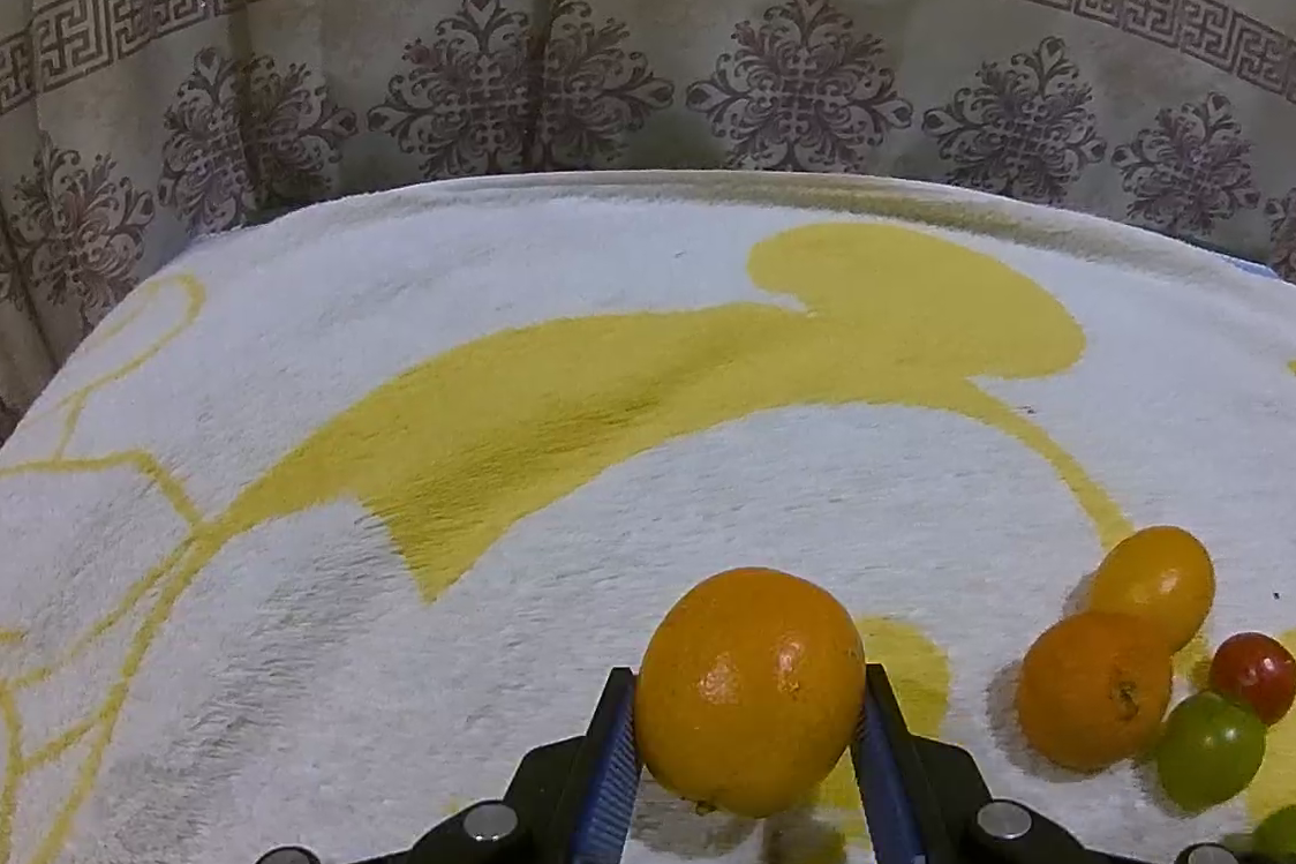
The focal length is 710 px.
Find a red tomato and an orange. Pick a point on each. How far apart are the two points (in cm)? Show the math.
Red tomato: at (1250, 668), depth ≈ 15.4 cm
Orange: at (751, 678), depth ≈ 10.1 cm
Difference across the image ≈ 13.8 cm
Depth difference = 15.4 − 10.1 = 5.3 cm
Total distance = √(difference across the image² + depth difference²) = √(13.8² + 5.3²) = 14.8 cm
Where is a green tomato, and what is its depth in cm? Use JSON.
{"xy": [1212, 751], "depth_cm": 13.5}
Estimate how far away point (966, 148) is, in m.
0.407
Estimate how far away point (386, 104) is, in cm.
33.8
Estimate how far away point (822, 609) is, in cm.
11.1
